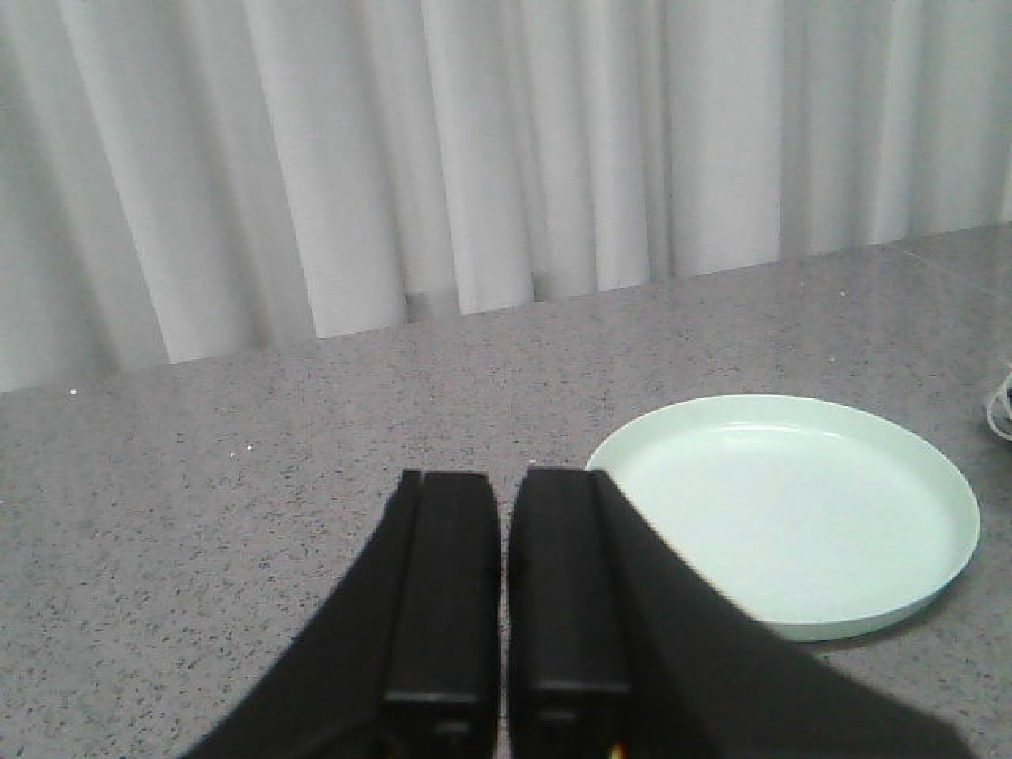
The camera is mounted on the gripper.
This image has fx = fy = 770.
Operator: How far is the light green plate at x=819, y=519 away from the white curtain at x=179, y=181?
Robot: They're about 0.556 m apart.
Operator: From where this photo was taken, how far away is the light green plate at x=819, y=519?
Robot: 0.391 m.
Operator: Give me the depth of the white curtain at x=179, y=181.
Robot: 0.657 m or so.
